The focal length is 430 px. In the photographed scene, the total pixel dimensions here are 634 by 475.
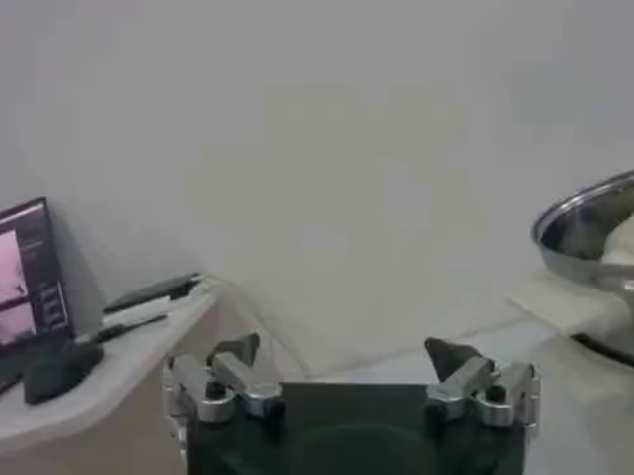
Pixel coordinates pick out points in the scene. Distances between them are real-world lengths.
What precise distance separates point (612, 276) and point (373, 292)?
45.2 centimetres

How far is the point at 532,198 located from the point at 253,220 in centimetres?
43.9

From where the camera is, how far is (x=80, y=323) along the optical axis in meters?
0.812

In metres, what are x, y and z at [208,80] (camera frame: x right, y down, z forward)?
(-0.173, -0.250, 0.680)

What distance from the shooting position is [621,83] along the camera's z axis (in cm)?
57.0

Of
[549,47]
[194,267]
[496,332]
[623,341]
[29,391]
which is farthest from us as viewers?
[194,267]

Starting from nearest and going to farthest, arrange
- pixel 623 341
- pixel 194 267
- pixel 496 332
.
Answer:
pixel 623 341
pixel 496 332
pixel 194 267

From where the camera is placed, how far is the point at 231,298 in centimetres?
75.1

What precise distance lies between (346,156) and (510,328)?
370 millimetres

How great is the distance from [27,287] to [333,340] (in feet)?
1.772

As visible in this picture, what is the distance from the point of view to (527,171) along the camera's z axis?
62.6cm

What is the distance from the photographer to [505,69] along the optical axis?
59.9cm

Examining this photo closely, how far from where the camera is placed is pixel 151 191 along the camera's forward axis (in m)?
0.735

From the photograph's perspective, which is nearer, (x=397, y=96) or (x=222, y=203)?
(x=397, y=96)

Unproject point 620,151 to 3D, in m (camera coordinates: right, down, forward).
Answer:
(0.429, -0.121, 0.592)

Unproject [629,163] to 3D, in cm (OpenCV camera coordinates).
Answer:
(44.3, -10.5, 59.3)

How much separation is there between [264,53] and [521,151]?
0.415m

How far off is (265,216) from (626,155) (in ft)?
1.781

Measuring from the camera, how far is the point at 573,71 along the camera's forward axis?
1.909 feet

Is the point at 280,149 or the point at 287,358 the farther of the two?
the point at 287,358

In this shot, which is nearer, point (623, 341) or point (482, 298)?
point (623, 341)

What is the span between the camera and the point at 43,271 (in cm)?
73.8

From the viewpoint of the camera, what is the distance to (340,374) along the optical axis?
726 millimetres
